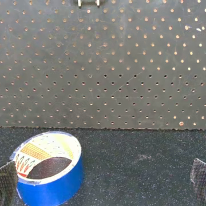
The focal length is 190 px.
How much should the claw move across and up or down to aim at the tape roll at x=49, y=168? Left by 8.7 centimetres / down by 14.6 centimetres.
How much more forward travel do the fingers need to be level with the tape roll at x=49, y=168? 13.0 centimetres.
